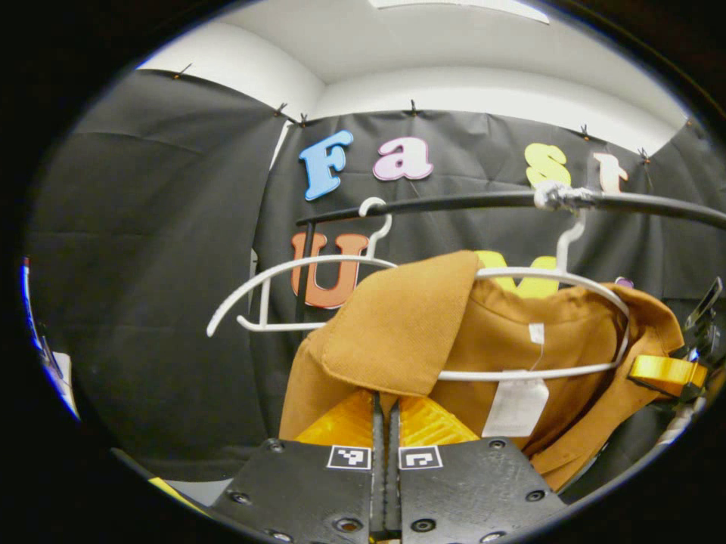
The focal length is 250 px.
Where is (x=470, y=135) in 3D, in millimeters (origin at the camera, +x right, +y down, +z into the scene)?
(382, -585, 699)

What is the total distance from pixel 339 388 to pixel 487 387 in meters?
0.11

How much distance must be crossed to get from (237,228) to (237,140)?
0.41 m

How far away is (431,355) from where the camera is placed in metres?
0.12

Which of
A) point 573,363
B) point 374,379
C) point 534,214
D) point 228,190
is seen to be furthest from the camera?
point 228,190

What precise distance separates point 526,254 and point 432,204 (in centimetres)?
58.0

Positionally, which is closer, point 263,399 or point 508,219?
point 508,219

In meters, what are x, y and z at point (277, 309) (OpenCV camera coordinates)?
(-0.327, 0.159, 0.872)

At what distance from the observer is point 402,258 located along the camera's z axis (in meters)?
0.77

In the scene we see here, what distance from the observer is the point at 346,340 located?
124 mm

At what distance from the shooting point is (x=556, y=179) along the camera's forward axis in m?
0.57

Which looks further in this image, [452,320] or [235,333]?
[235,333]

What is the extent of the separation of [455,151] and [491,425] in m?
0.89

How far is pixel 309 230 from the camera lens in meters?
0.43

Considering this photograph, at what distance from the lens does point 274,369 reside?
2.884 ft

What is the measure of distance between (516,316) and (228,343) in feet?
3.08

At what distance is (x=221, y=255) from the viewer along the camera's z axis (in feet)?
2.53

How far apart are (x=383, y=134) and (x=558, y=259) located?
2.952ft

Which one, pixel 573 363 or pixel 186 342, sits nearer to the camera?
pixel 573 363

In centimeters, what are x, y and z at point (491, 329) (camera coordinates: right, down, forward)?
(9.1, 4.7, 15.2)

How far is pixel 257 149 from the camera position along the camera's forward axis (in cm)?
81.4

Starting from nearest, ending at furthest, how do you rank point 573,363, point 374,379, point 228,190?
point 374,379
point 573,363
point 228,190

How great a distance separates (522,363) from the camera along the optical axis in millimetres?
145
